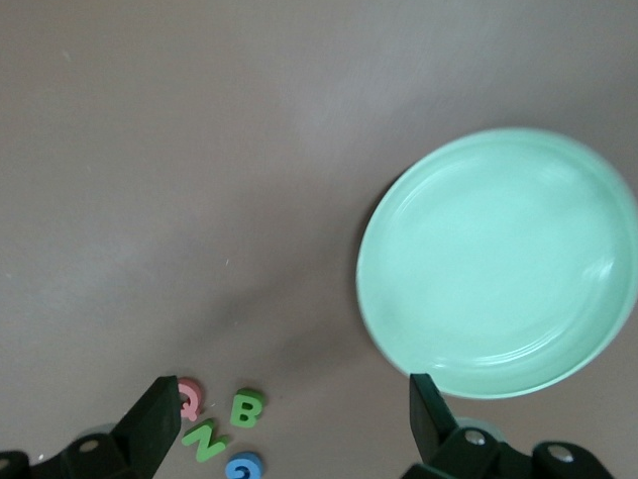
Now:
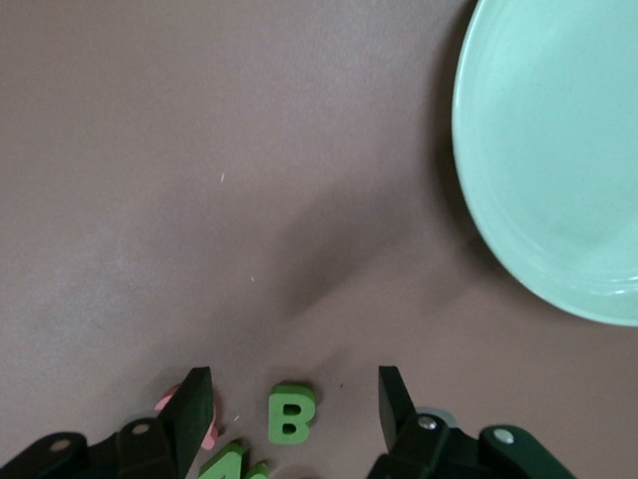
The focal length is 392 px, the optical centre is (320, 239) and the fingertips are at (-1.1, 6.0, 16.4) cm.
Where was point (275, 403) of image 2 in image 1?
[237, 400]
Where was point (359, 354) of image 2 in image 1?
[295, 380]
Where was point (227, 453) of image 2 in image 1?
[203, 425]
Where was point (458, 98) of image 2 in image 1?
[363, 250]
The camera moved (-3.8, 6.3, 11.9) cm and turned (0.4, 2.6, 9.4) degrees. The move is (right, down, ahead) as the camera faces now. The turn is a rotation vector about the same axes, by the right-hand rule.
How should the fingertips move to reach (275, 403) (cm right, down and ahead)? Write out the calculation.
In image 1: (237, 400)
Lens distortion: small
With the camera's turn undone = (237, 400) rotated by (-0.4, -2.6, -9.4) degrees = (246, 418)
Shift in x = 246 - 275 = -29 px
Pixels from centre = 246 - 320 = -74 px
Depth = (focal length · move right - pixels from centre · move ahead) / shift = (392 · (-3.8) - (-74) · 11.9) / (-29) = (-1489.6 - (-880.6)) / (-29) = -609 / (-29) = 21.0 cm
Right of the camera = (x - centre x) · depth / focal length = (275 - 320) · 21.0 / 392 = -2.4 cm
Down from the camera = (y - centre y) · depth / focal length = (403 - 239) · 21.0 / 392 = 8.8 cm
From the fingertips = (right, down, depth) - fingertips = (-2.4, 8.8, 21.0) - (-1.1, 6.0, 16.4) = (-1.3, 2.8, 4.6) cm
Between the fingers? no
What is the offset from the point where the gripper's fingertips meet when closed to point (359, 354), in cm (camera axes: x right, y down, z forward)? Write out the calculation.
In image 1: (295, 380)
Lens distortion: small
With the camera's turn undone = (295, 380) rotated by (-0.4, -2.6, -9.4) degrees = (301, 387)
Shift in x = 301 - 359 = -58 px
Pixels from centre = 301 - 320 = -19 px
Depth = (focal length · move right - pixels from centre · move ahead) / shift = (392 · (-3.8) - (-19) · 11.9) / (-58) = (-1489.6 - (-226.1)) / (-58) = -1263.5 / (-58) = 21.8 cm
Right of the camera = (x - centre x) · depth / focal length = (359 - 320) · 21.8 / 392 = 2.2 cm
Down from the camera = (y - centre y) · depth / focal length = (354 - 239) · 21.8 / 392 = 6.4 cm
From the fingertips = (right, down, depth) - fingertips = (2.2, 6.4, 21.8) - (-1.1, 6.0, 16.4) = (3.3, 0.4, 5.4) cm
Between the fingers? no
